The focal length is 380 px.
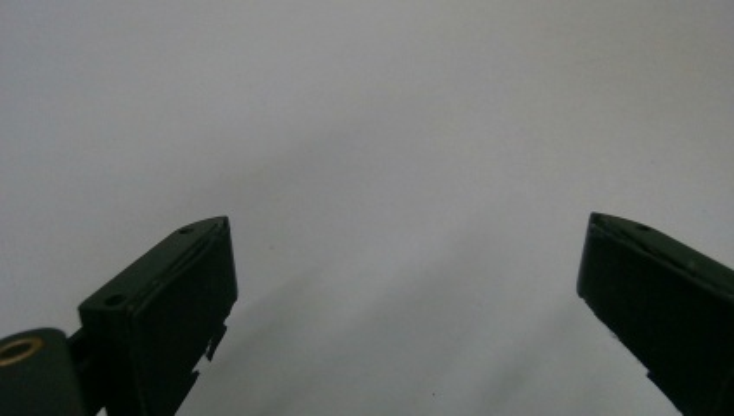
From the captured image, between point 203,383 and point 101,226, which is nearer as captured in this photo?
point 203,383

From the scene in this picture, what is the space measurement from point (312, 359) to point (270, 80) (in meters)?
0.134

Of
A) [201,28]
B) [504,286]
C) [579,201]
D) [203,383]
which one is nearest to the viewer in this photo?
[203,383]

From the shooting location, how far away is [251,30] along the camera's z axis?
8.17 inches

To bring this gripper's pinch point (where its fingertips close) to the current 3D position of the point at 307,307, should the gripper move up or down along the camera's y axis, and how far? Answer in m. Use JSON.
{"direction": "down", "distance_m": 0.027}

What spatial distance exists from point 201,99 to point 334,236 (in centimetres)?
9.6

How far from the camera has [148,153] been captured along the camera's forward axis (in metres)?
0.159

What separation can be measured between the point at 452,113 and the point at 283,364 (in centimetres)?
13.4

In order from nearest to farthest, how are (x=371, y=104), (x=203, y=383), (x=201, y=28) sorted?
(x=203, y=383)
(x=371, y=104)
(x=201, y=28)

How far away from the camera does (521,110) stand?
188 mm

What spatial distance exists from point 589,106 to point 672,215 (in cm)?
6.7

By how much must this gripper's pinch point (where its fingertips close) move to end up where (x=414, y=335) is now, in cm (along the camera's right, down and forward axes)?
(0.6, 3.5, 1.3)

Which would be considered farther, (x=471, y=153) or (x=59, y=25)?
(x=59, y=25)

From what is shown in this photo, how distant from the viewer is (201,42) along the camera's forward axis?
19.9cm

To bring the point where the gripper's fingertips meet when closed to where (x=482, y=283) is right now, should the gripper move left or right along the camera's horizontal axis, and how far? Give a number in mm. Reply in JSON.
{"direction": "right", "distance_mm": 33}

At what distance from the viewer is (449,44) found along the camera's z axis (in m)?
0.214

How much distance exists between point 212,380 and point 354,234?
0.067m

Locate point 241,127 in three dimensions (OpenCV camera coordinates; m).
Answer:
(-0.057, -0.037, 0.170)

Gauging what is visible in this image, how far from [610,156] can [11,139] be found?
10.45 inches

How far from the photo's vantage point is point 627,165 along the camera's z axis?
0.173 metres

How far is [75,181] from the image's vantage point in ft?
0.491

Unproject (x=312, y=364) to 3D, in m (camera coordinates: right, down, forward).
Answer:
(-0.018, 0.050, 0.120)

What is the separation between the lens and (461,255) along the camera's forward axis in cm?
14.4

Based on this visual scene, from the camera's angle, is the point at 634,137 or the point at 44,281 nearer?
the point at 44,281

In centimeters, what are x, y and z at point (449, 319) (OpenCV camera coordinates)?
(2.8, 3.9, 13.0)

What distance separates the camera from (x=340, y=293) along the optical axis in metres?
0.133

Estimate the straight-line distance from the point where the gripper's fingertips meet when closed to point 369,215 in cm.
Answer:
3.7
